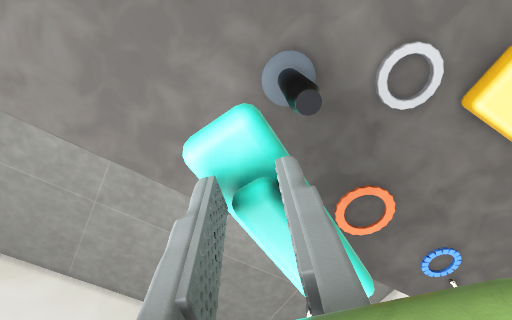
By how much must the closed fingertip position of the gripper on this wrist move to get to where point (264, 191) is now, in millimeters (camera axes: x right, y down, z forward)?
(8, 9, -17)

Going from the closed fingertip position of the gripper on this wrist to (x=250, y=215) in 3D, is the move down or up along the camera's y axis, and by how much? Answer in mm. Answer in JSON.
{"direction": "down", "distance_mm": 22}

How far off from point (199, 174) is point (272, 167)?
0.041m

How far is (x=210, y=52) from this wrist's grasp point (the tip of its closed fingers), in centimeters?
14.8

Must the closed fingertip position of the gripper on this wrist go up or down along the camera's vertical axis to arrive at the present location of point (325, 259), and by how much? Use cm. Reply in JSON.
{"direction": "down", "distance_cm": 1.9}

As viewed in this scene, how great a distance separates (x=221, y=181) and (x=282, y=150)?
3.9 centimetres

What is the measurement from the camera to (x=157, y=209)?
4.064ft

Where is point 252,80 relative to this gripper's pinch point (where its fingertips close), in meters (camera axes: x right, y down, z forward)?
(0.000, -0.086, 0.103)

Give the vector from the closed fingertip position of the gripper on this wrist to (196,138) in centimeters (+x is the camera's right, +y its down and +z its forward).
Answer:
(-2.9, -1.9, -0.8)

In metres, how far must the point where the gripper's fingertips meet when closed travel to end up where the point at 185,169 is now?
0.164

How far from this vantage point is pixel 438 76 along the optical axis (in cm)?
24.1

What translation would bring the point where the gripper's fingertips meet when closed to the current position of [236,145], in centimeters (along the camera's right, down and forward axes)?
(-0.7, -1.5, -1.2)

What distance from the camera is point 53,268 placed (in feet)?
4.607

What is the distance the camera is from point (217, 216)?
0.116 meters

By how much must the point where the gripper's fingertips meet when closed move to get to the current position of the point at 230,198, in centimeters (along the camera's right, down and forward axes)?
(-1.2, 1.5, 0.3)

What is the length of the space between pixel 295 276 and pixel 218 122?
0.338ft

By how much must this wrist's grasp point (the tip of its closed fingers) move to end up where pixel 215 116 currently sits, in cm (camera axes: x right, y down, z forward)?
(-3.9, -5.3, 11.9)

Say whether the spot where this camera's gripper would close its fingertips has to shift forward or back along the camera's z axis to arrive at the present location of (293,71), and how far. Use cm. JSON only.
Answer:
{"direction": "forward", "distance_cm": 6.4}

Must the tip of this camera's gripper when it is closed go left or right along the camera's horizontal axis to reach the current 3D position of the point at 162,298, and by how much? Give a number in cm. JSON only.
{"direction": "left", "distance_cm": 2.2}

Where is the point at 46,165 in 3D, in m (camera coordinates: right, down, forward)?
(-0.938, 0.025, 1.132)
